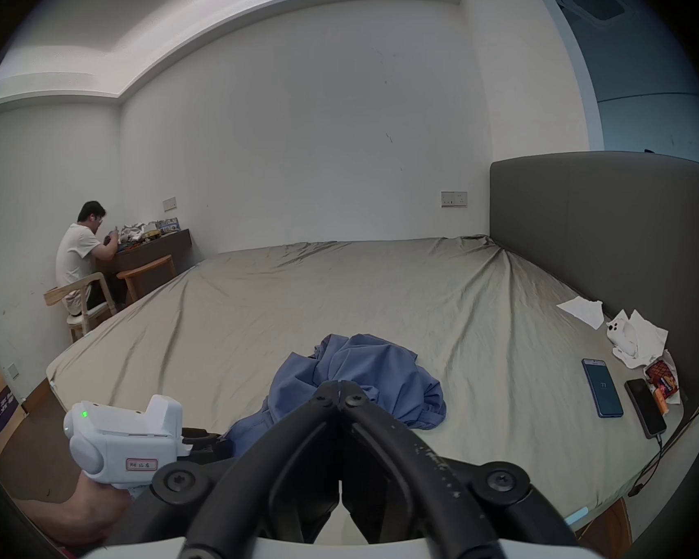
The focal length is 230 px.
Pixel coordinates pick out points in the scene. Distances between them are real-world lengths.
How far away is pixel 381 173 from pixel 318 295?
947 millimetres

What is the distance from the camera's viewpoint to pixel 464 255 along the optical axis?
1.049m

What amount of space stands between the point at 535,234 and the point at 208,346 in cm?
131.2

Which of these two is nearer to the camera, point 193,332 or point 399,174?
point 193,332

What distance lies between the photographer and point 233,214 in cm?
152.0

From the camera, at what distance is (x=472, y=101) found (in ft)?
3.491

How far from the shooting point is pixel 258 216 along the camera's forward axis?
4.958ft

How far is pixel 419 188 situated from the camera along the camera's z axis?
1.337 metres

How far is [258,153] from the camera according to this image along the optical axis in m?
1.342

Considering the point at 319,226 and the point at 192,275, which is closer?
the point at 192,275

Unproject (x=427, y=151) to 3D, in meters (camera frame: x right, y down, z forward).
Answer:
(0.483, -0.789, 1.244)

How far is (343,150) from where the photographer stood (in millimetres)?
1300

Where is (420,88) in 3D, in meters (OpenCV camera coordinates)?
(0.449, -1.189, 1.087)

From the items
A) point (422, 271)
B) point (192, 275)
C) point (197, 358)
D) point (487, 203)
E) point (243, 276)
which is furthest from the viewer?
point (487, 203)

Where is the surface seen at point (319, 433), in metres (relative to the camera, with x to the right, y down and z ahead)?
(-0.010, 0.054, 0.070)

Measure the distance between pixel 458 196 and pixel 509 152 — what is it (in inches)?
17.26

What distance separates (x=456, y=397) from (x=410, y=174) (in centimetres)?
130.4

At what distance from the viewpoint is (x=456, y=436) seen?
0.892 feet

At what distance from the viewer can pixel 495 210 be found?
1.210 meters

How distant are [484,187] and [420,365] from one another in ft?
4.439

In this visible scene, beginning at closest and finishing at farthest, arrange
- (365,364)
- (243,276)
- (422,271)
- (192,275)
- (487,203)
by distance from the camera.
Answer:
1. (365,364)
2. (422,271)
3. (243,276)
4. (192,275)
5. (487,203)

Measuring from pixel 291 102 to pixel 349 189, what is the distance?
2.360 ft
